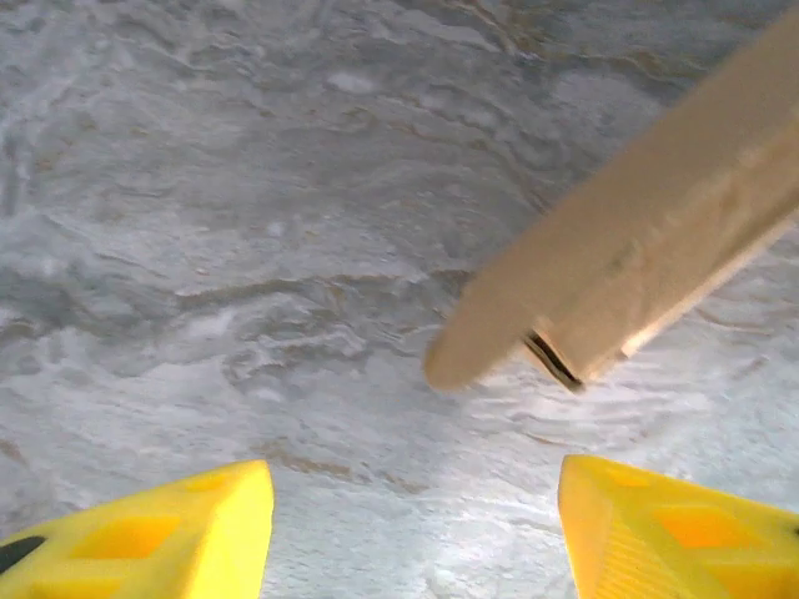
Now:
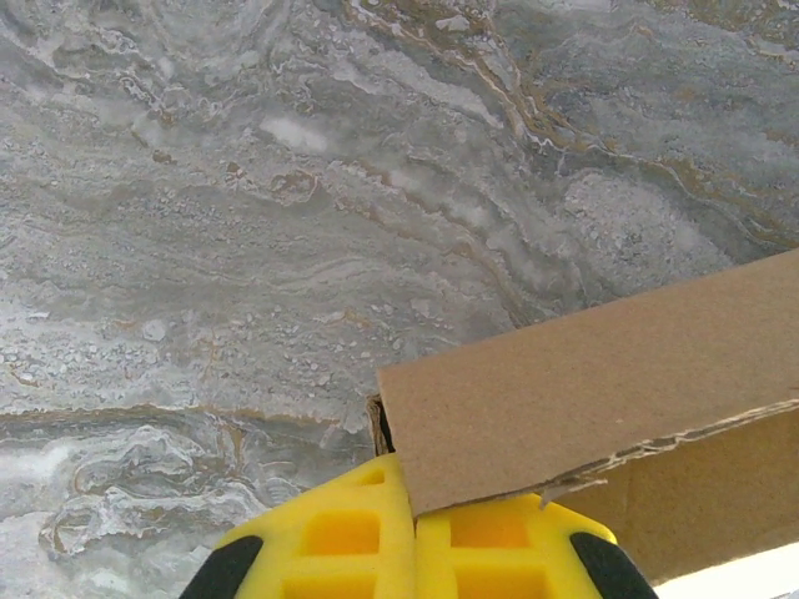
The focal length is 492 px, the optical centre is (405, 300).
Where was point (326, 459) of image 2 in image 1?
[398, 303]
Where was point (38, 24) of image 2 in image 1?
[176, 38]
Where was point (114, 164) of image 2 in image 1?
[235, 123]
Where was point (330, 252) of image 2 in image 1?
[385, 160]
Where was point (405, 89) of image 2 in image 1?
[423, 35]
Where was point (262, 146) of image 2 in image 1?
[330, 94]
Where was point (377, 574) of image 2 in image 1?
on the gripper
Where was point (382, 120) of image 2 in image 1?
[410, 61]
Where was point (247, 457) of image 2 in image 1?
[345, 307]
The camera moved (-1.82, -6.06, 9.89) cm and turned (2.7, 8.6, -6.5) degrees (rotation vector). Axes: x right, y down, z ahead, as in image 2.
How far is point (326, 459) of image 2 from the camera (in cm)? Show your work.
Match in image 1: (398, 303)
Lens distortion: small
Corrected for the turn = (398, 303) rotated by (-2.7, -8.6, 6.5) degrees = (322, 321)
Shift in y = 321 − 459 = -138 px
Pixels from centre = 321 − 300 = 21 px
Depth = (focal length × move down − pixels from centre × move ahead) / shift = (492 × (-6.06) − 21 × 9.89) / (-138) = (-2981.52 − 207.69) / (-138) = -3189.21 / (-138) = 23.1 cm
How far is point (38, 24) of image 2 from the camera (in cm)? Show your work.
Match in image 1: (176, 38)
Lens distortion: small
Corrected for the turn = (176, 38) rotated by (-2.7, -8.6, 6.5) degrees = (119, 18)
Shift in x = 119 − 38 = 81 px
Pixels from centre = 119 − 405 = -286 px
Depth = (focal length × move right − pixels from centre × move ahead) / shift = (492 × (-1.82) − (-286) × 9.89) / 81 = (-895.44 − (-2828.54)) / 81 = 1933.1 / 81 = 23.9 cm
